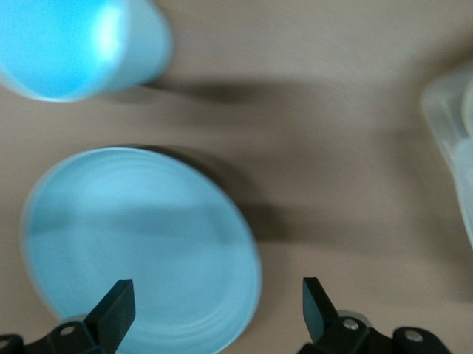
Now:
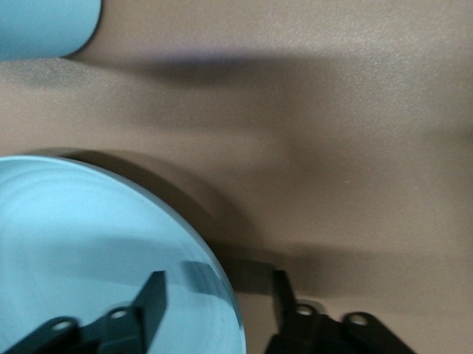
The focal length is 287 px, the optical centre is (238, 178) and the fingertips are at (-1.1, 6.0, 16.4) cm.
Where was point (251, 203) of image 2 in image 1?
[262, 179]
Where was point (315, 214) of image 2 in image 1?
[305, 186]
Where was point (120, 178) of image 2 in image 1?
[177, 161]
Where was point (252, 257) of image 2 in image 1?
[264, 215]
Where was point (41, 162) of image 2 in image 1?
[125, 153]
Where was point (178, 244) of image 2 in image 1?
[213, 206]
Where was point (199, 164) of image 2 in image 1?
[228, 153]
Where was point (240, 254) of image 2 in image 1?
[257, 213]
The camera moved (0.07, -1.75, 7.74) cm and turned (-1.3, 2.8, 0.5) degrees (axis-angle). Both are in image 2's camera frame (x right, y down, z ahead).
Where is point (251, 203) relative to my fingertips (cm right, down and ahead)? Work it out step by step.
Match in image 1: (262, 179)
Lens distortion: small
Without the rotation = (262, 179) rotated by (1.3, -2.8, -0.5) degrees = (248, 172)
Parallax in y = 172 − 203 = -31 px
Pixels from centre = 172 − 178 = -6 px
Depth = (focal length × move down − pixels from centre × move ahead) ÷ parallax = (287 × (-1.75) − (-6) × 7.74) ÷ (-31) = (-502.25 − (-46.44)) ÷ (-31) = -455.81 ÷ (-31) = 14.7 cm
Right of the camera = (x − centre x) × depth ÷ focal length = (251 − 238) × 14.7 ÷ 287 = 0.7 cm
Down from the camera = (y − centre y) × depth ÷ focal length = (203 − 178) × 14.7 ÷ 287 = 1.3 cm
From the fingertips = (right, down, depth) − fingertips = (0.7, 1.3, 14.7) − (-1.1, 6.0, 16.4) = (1.8, -4.7, -1.7) cm
Between the fingers? no
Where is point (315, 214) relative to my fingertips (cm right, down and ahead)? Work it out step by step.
Match in image 1: (305, 186)
Lens distortion: small
Without the rotation = (305, 186) rotated by (1.3, -2.8, -0.5) degrees = (290, 179)
Parallax in y = 179 − 214 = -35 px
Pixels from centre = 179 − 178 = 1 px
Depth = (focal length × move down − pixels from centre × move ahead) ÷ parallax = (287 × (-1.75) − 1 × 7.74) ÷ (-35) = (-502.25 − 7.74) ÷ (-35) = -509.99 ÷ (-35) = 14.6 cm
Right of the camera = (x − centre x) × depth ÷ focal length = (315 − 238) × 14.6 ÷ 287 = 3.9 cm
Down from the camera = (y − centre y) × depth ÷ focal length = (214 − 178) × 14.6 ÷ 287 = 1.8 cm
From the fingertips = (right, down, depth) − fingertips = (3.9, 1.8, 14.6) − (-1.1, 6.0, 16.4) = (5.0, -4.2, -1.8) cm
Between the fingers? no
